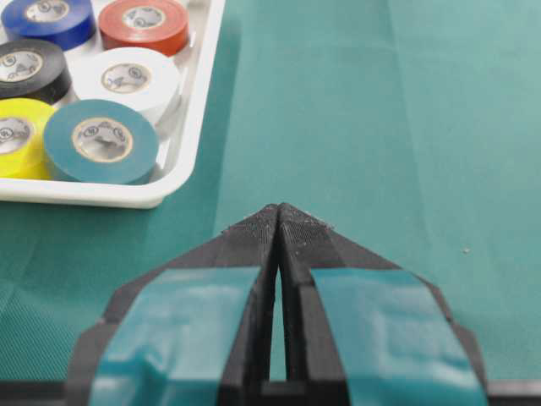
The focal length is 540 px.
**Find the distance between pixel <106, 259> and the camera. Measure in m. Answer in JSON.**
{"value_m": 0.315}

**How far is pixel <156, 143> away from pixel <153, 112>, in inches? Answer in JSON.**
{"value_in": 1.4}

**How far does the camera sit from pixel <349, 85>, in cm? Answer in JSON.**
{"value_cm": 43.0}

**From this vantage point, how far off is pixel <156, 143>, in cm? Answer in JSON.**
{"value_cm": 34.7}

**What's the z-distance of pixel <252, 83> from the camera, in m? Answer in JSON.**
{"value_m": 0.425}

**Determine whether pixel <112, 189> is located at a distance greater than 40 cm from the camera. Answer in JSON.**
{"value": false}

